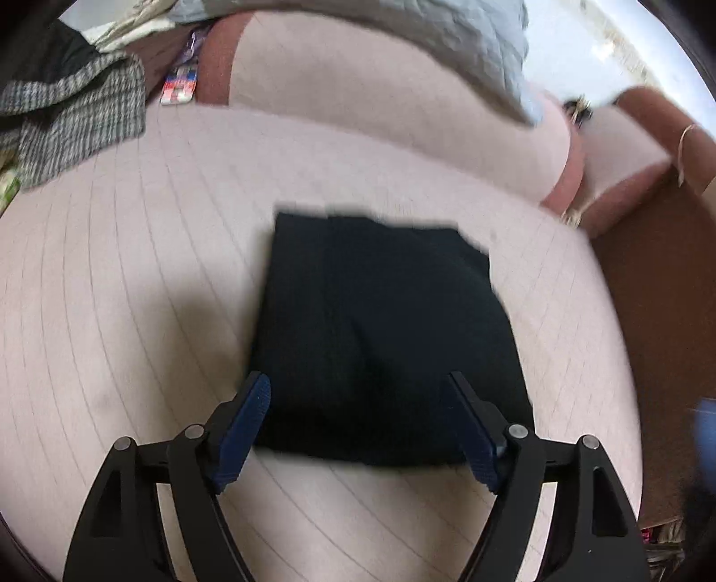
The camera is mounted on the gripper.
Of the spot at pixel (x=511, y=320) and the spot at pixel (x=239, y=309), which has the smaller depth? Answer in a sentence.
Weighing the spot at pixel (x=511, y=320) against the spot at pixel (x=239, y=309) for camera distance, the nearer is the spot at pixel (x=239, y=309).
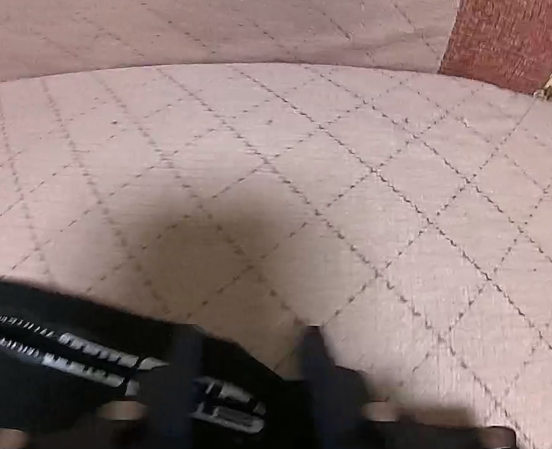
Of the spot at pixel (x=38, y=412) and the spot at pixel (x=61, y=215), which has the smaller depth? Answer in a sentence.
Weighing the spot at pixel (x=38, y=412) against the spot at pixel (x=61, y=215) for camera distance, the nearer is the spot at pixel (x=38, y=412).
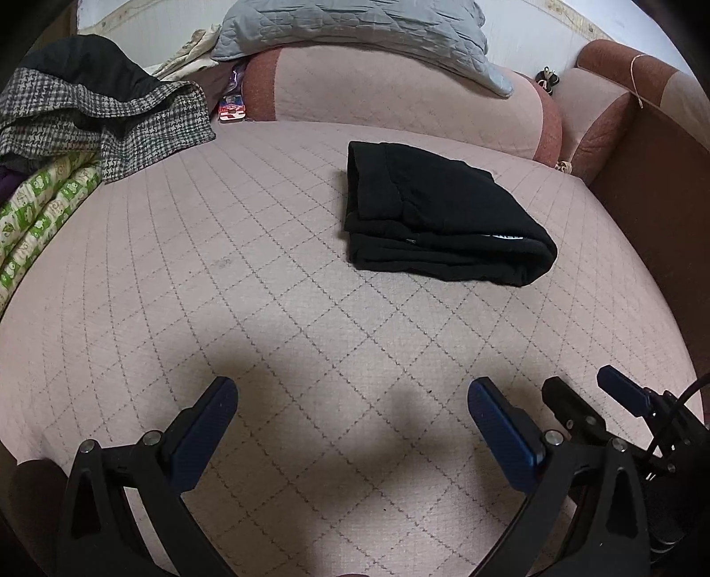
Of the spot at pixel (x=284, y=168) and the spot at pixel (x=343, y=512), which has the smaller depth? Answer in a sentence.
Weighing the spot at pixel (x=284, y=168) against the spot at pixel (x=343, y=512) for camera distance, the nearer is the spot at pixel (x=343, y=512).
